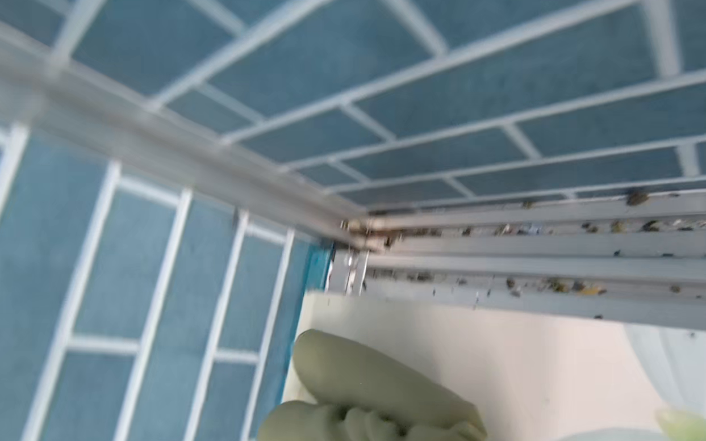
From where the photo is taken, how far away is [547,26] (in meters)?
0.12

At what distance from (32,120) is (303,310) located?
18.3cm

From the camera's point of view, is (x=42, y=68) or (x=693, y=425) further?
(x=42, y=68)

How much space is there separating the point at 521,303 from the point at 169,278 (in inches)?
9.04

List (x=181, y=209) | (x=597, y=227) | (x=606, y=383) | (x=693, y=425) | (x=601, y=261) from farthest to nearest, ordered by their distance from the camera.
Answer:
(x=181, y=209)
(x=597, y=227)
(x=601, y=261)
(x=606, y=383)
(x=693, y=425)

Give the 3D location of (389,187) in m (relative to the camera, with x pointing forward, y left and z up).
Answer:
(0.286, -0.029, 0.021)

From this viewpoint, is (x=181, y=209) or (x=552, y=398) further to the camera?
(x=181, y=209)

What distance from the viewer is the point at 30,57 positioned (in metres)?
0.23

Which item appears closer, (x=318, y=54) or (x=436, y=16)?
(x=436, y=16)

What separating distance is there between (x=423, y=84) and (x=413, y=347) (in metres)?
0.14

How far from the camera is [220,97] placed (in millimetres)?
223

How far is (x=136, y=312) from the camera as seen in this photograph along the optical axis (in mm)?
269

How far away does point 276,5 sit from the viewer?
146mm

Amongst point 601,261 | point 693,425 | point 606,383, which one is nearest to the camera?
point 693,425

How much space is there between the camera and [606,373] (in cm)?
14.1

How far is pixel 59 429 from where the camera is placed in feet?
0.79

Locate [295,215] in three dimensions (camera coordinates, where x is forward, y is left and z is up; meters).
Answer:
(0.318, 0.042, 0.001)

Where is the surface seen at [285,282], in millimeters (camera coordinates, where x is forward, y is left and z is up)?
(338, 54, -51)

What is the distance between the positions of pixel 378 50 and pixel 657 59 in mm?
95

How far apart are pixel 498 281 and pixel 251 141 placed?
176 mm

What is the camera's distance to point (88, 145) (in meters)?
0.26

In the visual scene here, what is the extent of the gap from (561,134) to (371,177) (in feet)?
0.45

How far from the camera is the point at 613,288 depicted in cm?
17.0
